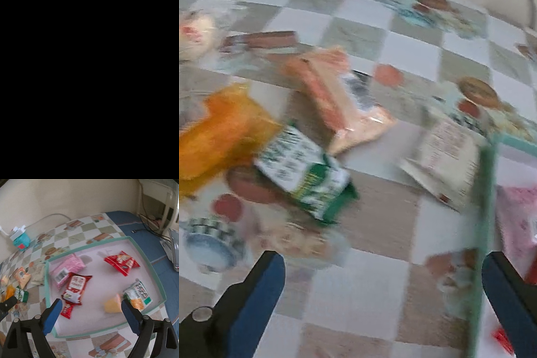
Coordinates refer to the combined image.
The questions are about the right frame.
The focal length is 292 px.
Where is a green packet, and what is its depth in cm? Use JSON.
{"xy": [307, 179], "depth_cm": 19.8}
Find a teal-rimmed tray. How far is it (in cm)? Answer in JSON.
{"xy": [488, 215], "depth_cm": 21.8}
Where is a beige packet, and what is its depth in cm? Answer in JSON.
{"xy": [444, 159], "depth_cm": 23.6}
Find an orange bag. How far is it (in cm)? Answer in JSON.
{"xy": [212, 135], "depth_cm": 18.0}
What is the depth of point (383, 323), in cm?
19.2
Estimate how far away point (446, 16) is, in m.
0.356
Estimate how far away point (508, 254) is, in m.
0.217
